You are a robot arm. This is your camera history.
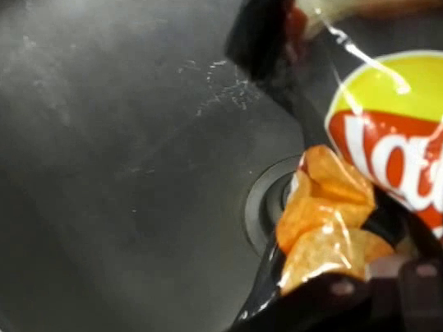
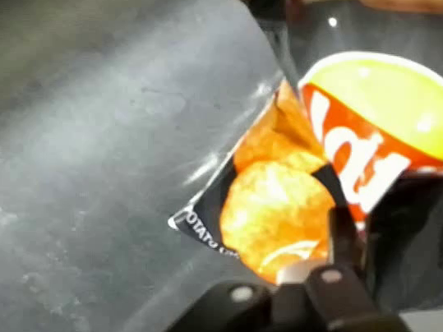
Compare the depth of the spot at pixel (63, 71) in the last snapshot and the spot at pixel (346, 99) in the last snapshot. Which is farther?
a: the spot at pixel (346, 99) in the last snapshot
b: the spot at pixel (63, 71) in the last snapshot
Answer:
b
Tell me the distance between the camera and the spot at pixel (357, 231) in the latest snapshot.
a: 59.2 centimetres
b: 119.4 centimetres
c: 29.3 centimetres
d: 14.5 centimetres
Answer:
d
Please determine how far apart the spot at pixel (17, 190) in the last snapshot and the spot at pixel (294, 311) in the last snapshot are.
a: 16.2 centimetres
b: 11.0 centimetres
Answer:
a
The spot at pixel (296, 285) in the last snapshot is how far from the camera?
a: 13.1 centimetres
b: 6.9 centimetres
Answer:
a
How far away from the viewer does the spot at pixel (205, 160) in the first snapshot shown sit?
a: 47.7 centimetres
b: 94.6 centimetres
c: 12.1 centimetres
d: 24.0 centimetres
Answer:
a
